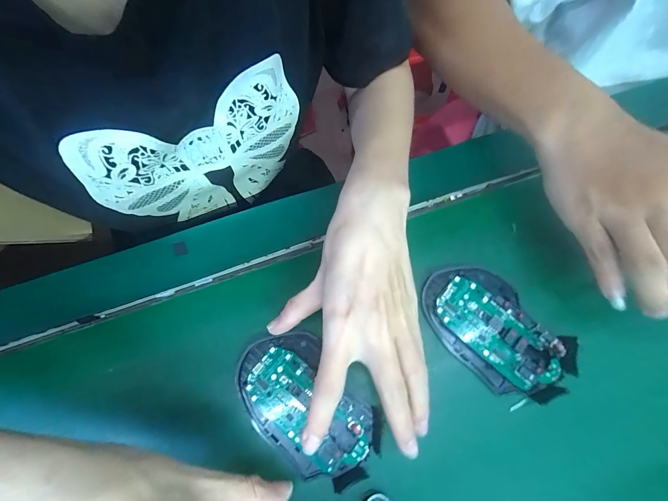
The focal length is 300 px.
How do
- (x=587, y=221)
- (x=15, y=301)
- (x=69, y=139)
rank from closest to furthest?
(x=69, y=139) < (x=587, y=221) < (x=15, y=301)

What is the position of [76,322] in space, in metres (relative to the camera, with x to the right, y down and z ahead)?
(-0.216, 0.061, 0.254)

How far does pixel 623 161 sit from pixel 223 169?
281 mm

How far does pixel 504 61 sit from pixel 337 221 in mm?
201

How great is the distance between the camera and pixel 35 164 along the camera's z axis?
0.19m

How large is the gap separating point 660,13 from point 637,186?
248mm

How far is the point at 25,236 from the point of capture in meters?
0.29

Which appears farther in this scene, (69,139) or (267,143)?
(267,143)

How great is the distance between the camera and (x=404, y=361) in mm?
189

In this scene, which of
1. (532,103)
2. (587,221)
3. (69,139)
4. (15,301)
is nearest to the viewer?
(69,139)

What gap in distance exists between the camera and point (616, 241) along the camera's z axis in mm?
195

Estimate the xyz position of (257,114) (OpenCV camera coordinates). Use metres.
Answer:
(-0.057, -0.102, 0.225)

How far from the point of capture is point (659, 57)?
0.31 meters

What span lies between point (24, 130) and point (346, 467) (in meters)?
0.29

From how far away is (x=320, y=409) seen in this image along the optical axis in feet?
0.60

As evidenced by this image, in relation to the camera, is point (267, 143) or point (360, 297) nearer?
point (360, 297)

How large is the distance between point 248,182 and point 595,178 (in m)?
0.27

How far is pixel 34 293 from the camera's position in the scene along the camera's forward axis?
0.26 meters

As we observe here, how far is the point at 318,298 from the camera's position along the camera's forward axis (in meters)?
0.21

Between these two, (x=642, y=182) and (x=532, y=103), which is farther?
(x=532, y=103)

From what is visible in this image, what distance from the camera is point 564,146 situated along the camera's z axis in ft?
0.70

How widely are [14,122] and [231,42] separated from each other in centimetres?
13.0

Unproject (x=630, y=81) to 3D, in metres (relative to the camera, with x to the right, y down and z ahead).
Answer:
(0.331, -0.190, 0.338)
